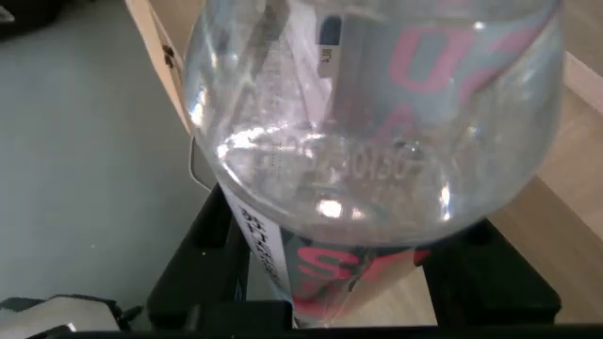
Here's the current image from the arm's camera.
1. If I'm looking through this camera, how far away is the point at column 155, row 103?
1.37 metres
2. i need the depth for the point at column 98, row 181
1.16 metres
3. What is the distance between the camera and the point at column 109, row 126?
1.29 metres
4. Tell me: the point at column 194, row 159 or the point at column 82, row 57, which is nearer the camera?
The point at column 194, row 159
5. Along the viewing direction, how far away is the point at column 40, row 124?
1.26 metres
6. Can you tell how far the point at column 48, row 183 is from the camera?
1.14 metres
